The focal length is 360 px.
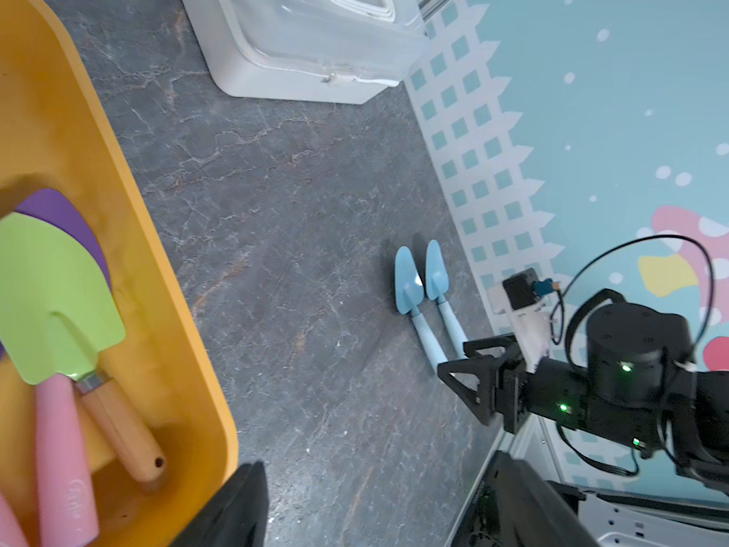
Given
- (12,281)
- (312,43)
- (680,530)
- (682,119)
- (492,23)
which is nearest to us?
(12,281)

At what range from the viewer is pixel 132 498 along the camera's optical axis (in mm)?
257

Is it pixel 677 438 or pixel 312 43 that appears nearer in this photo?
pixel 677 438

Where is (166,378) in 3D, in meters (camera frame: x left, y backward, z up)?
(0.151, -0.281, -0.076)

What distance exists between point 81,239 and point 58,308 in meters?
0.05

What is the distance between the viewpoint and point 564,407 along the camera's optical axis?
337 mm

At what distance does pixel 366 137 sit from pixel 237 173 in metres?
0.24

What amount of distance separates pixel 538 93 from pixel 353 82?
1.177 ft

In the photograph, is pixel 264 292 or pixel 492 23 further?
pixel 492 23

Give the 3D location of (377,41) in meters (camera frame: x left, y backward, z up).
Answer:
(-0.016, -0.415, 0.246)

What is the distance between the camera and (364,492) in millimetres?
412

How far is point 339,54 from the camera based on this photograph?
40.1 centimetres

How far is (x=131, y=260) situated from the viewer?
0.27 meters

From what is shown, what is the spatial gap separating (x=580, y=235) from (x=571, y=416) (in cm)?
41.9

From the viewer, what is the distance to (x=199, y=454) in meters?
0.27

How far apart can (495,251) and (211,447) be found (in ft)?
2.15

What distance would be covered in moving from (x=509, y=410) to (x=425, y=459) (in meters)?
0.20

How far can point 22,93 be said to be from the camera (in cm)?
26.7

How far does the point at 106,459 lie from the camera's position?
259mm

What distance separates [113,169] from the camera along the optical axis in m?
0.24

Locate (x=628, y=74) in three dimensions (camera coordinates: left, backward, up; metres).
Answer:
(-0.404, -0.542, 0.284)

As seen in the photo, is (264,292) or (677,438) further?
(264,292)

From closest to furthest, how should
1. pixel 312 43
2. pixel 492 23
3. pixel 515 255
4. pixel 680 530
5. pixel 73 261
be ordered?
pixel 73 261 → pixel 312 43 → pixel 680 530 → pixel 492 23 → pixel 515 255
